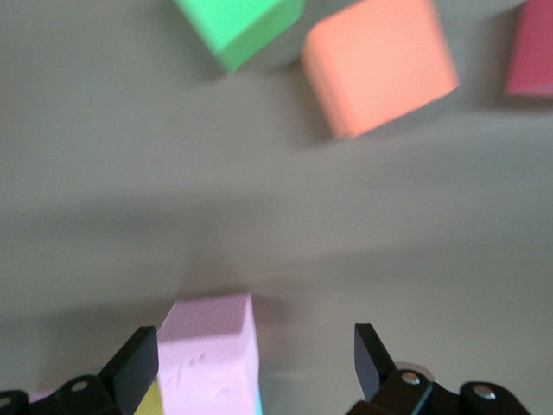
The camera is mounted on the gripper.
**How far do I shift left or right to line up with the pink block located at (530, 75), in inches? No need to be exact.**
7 inches to the right

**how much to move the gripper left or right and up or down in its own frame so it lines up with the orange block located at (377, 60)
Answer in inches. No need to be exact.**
3 inches to the right, then 5 inches up

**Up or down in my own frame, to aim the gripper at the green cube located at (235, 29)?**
up

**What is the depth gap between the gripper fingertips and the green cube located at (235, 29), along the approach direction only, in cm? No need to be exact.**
3 centimetres

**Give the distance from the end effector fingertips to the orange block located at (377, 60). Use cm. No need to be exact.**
15 centimetres

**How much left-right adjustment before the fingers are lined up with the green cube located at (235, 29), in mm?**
11 millimetres to the left

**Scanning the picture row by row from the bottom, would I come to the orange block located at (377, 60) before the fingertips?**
no

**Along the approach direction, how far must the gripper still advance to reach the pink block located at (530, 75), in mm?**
68 millimetres

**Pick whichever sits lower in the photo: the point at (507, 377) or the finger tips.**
the point at (507, 377)

